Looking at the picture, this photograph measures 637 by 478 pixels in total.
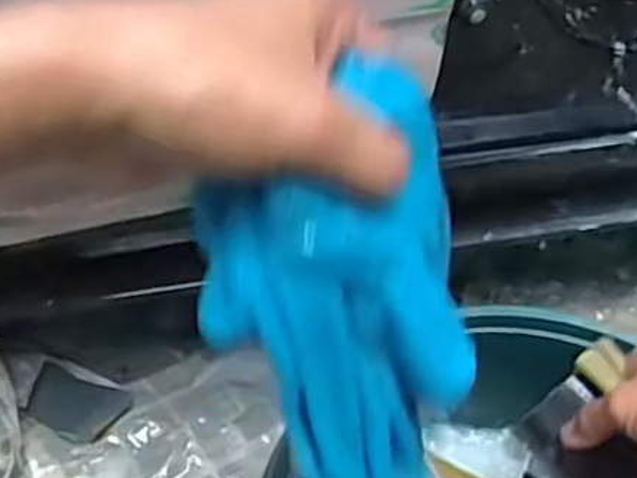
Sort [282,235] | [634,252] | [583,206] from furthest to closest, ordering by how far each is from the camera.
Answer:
[634,252] > [583,206] > [282,235]

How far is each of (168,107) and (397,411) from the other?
0.527ft

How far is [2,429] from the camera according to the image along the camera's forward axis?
30.77 inches

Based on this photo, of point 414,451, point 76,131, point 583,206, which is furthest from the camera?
point 583,206

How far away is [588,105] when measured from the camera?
75.5 centimetres

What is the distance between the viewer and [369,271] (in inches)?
11.57

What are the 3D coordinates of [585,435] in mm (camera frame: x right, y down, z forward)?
(148, 110, 491)

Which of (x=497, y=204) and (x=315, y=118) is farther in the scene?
(x=497, y=204)

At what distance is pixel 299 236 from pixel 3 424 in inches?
23.93

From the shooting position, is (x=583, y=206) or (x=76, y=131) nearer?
(x=76, y=131)

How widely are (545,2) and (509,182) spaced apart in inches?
7.32

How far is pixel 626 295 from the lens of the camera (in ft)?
3.21

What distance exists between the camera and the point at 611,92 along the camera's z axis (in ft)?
2.48

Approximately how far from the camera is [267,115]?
0.823 feet

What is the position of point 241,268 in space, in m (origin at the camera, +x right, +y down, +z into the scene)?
(-0.027, 0.010, 0.296)

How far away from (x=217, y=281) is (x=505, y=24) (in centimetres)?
45.1

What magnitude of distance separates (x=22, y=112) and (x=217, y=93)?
5.6cm

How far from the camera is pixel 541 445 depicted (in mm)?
532

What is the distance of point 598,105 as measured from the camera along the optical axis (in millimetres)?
757

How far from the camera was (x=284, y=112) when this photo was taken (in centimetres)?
25.2

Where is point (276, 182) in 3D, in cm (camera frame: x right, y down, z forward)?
(-1.4, -1.8, 27.7)

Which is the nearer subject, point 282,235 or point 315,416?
point 282,235

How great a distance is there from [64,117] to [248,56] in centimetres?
5.7
